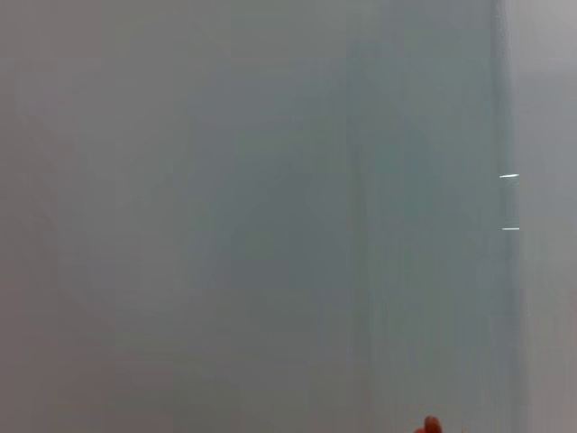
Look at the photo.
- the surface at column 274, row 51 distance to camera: 62.4 cm.
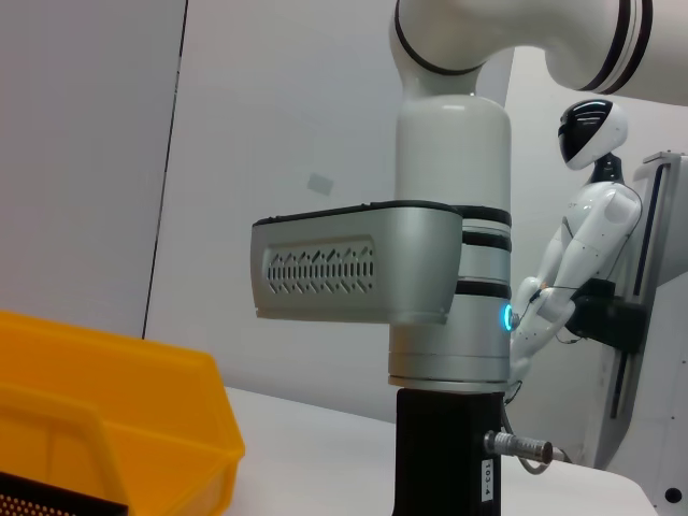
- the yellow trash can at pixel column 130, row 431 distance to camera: 46.0 cm.
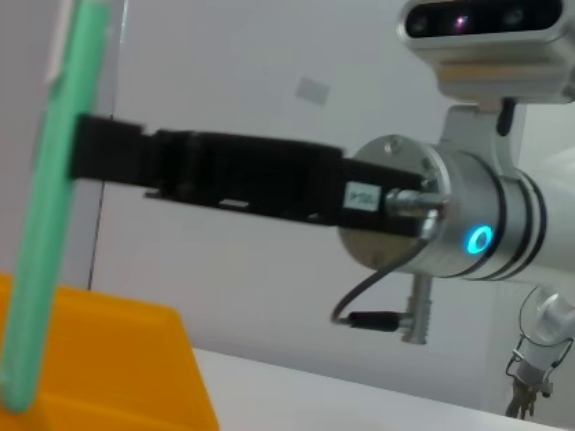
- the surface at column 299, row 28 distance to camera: 80.0 cm.
